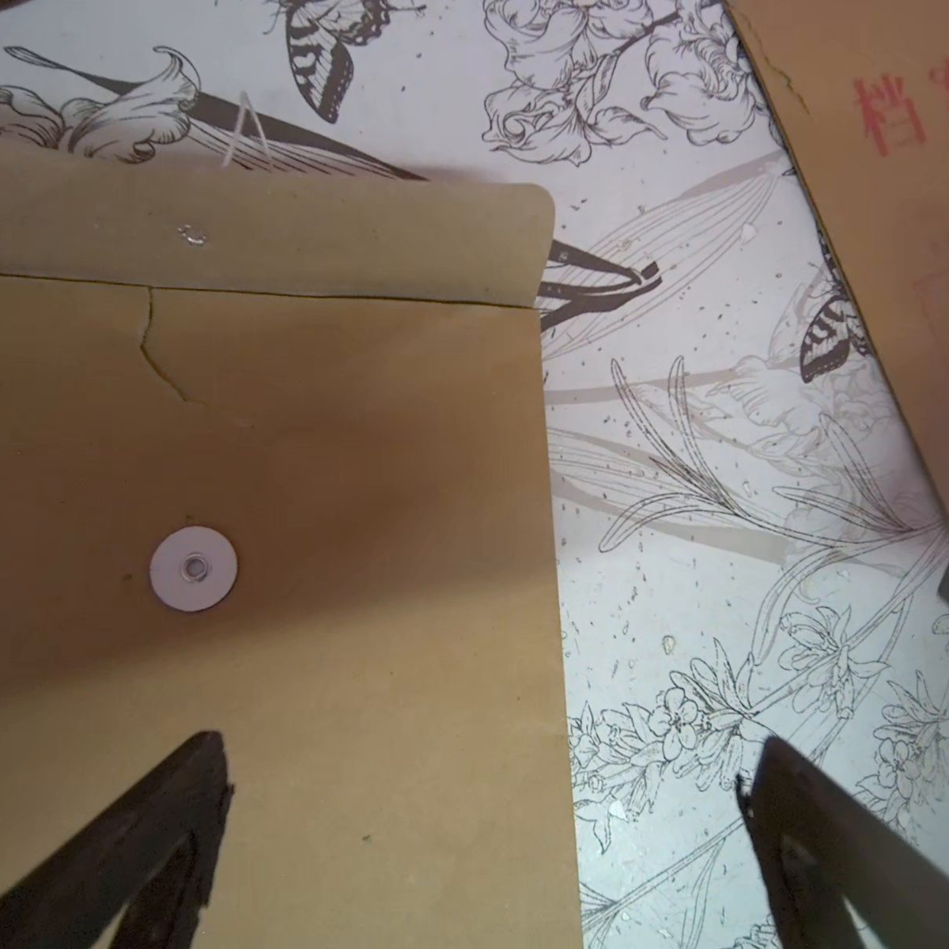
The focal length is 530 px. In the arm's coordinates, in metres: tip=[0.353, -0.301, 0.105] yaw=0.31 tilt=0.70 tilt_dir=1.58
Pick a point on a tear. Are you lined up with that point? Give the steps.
Tear: at (151, 344)
Going straight down, the gripper lands at: (428, 678)
Error right in the picture ≈ -0.093 m
Error up in the picture ≈ 0.101 m
Picture right, in the arm's axes = (cos(yaw), sin(yaw)) = (cos(0.31), sin(0.31)) = (0.952, 0.305)
Picture up, in the arm's axes = (-sin(yaw), cos(yaw)) = (-0.305, 0.952)
Move = error right × picture right + error up × picture up = -0.093 × (0.952, 0.305) + 0.101 × (-0.305, 0.952) = (-0.119, 0.068) m
New position = tip + move = (0.353, -0.301) + (-0.119, 0.068) = (0.234, -0.233) m
Length of the move = √((-0.119)² + 0.068²) = 0.137 m
Lined up (within 0.02 m)? 0.137 ≥ 0.02, so no
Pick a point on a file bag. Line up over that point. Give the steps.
File bag: at (333, 459)
Going straight down, the gripper lands at: (428, 678)
Error right in the picture ≈ -0.035 m
Error up in the picture ≈ 0.068 m
Picture right, in the arm's axes = (cos(yaw), sin(yaw)) = (cos(0.31), sin(0.31)) = (0.952, 0.305)
Picture up, in the arm's axes = (-sin(yaw), cos(yaw)) = (-0.305, 0.952)
Move = error right × picture right + error up × picture up = -0.035 × (0.952, 0.305) + 0.068 × (-0.305, 0.952) = (-0.054, 0.054) m
New position = tip + move = (0.353, -0.301) + (-0.054, 0.054) = (0.299, -0.247) m
Length of the move = √((-0.054)² + 0.054²) = 0.076 m
Lined up before moving (within 0.02 m)? 0.076 ≥ 0.02, so no
